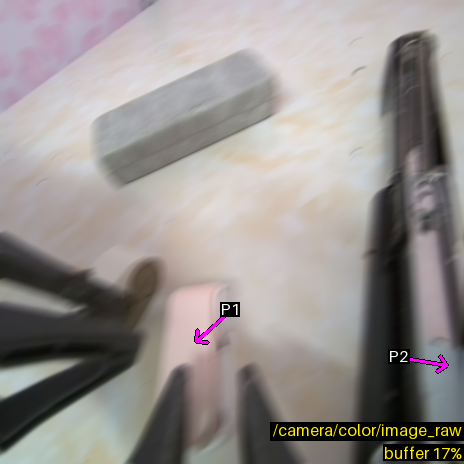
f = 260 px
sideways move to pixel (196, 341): 0.005 metres to the left
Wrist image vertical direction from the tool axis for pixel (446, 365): up
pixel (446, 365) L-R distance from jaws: 0.079 metres to the right
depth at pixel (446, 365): 0.087 metres
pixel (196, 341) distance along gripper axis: 0.016 metres
